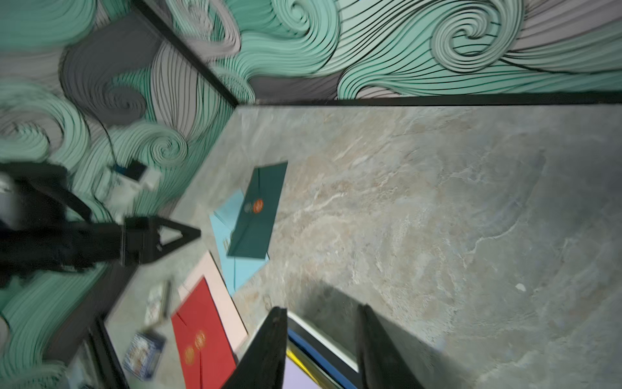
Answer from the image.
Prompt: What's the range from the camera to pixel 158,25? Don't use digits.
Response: sixty-two centimetres

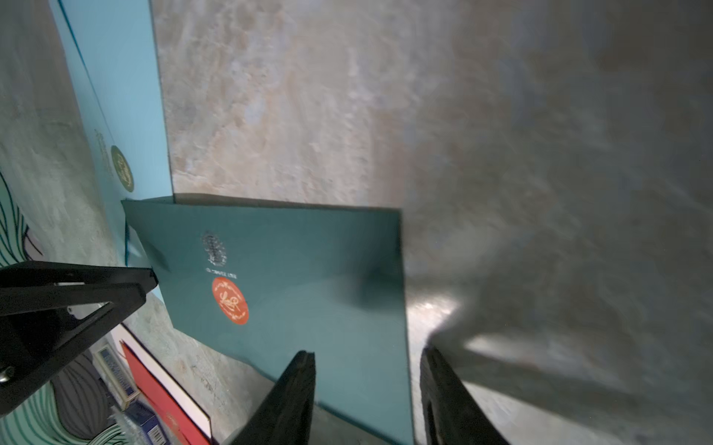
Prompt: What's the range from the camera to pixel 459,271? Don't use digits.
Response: eight centimetres

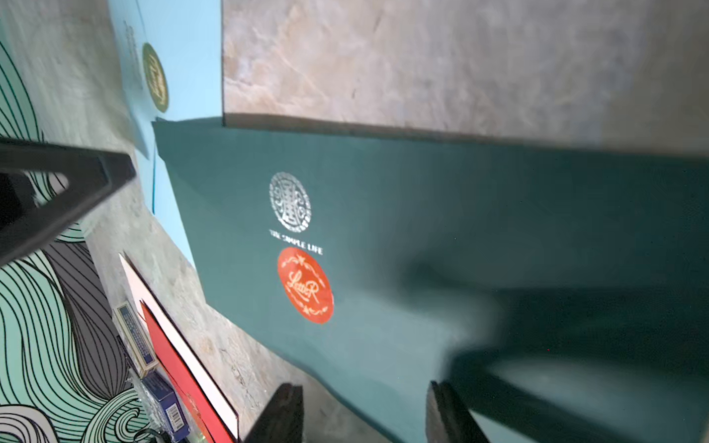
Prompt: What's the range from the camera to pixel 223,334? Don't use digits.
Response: twenty-three centimetres

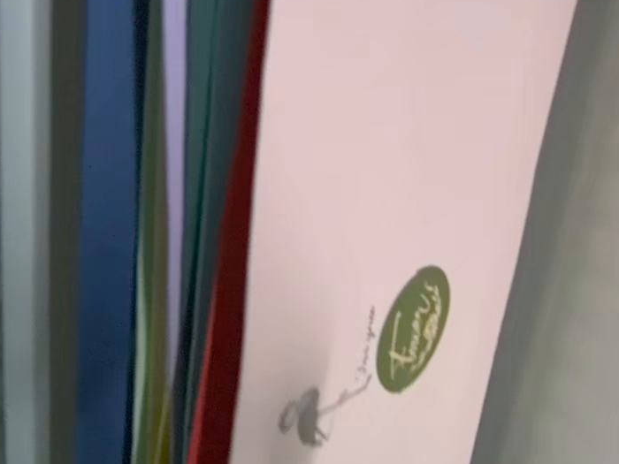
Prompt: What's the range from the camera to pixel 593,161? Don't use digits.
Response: seventeen centimetres

